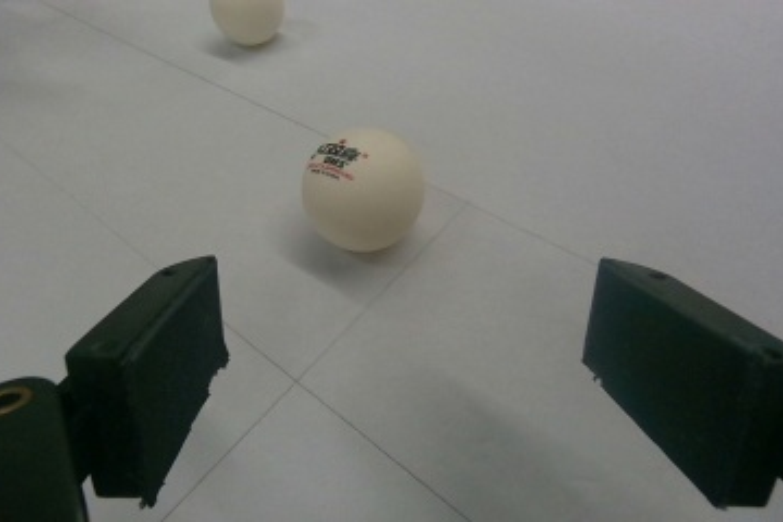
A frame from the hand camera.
need width of the ping-pong ball near (362, 175)
1) 13.6 centimeters
2) 7.1 centimeters
3) 1.9 centimeters
4) 3.7 centimeters
4
If I'm looking through this camera, how far away is the ping-pong ball near (362, 175)?
1) 9.3 centimeters
2) 13.6 centimeters
2
